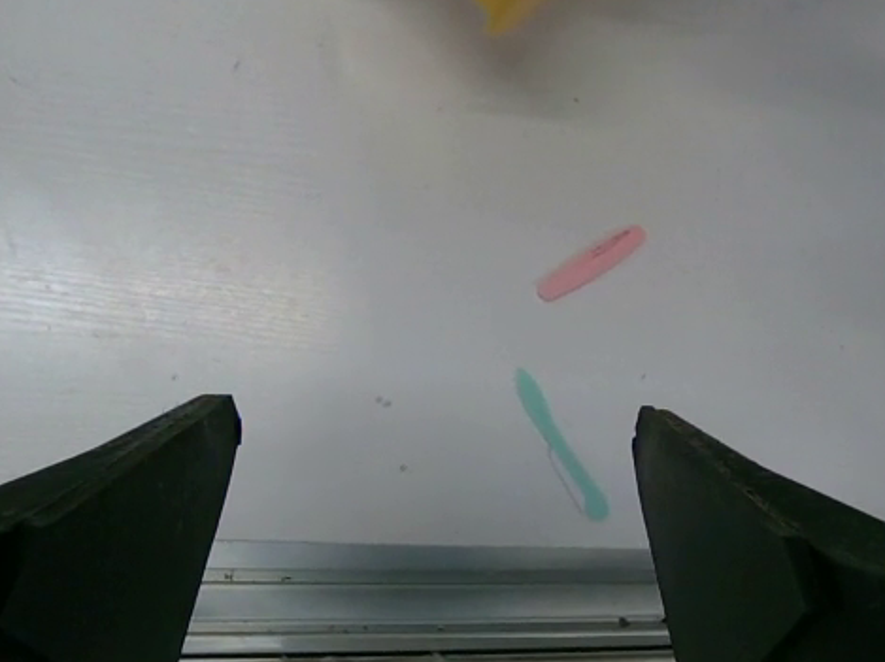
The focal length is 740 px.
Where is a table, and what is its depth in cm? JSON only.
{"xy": [142, 217], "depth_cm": 41.3}
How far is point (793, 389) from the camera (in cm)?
49.0
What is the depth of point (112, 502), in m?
0.10
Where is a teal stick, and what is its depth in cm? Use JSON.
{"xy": [559, 446], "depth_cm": 45.6}
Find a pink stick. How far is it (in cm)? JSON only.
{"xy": [591, 264], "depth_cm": 46.4}
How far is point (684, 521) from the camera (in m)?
0.12
